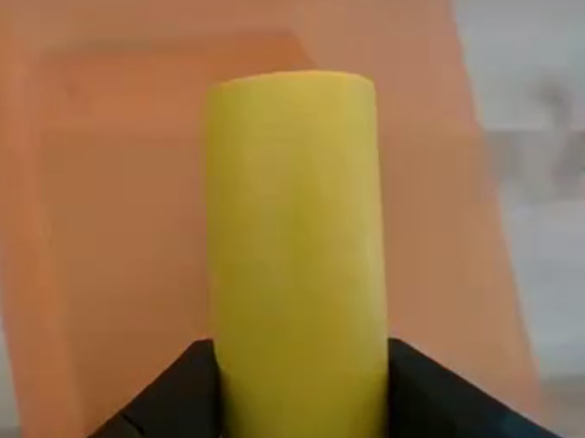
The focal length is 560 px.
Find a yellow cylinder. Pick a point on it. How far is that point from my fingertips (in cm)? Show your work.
Where the fingertips would meet: pixel (292, 370), depth: about 11.0 cm
Yellow cylinder: pixel (294, 178), depth: about 8.5 cm
Ahead = object depth - fingertip depth = 8.5 - 11.0 = -2.5 cm
Right of the fingertips: about -0.2 cm
Down from the fingertips: about -3.3 cm
Straight-line distance = sqrt(ahead^2 + right^2 + down^2) = sqrt((-2.5)^2 + (-0.2)^2 + (-3.3)^2) = 4.1 cm
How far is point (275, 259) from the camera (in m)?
0.09
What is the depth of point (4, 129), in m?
0.18
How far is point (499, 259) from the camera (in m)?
0.23
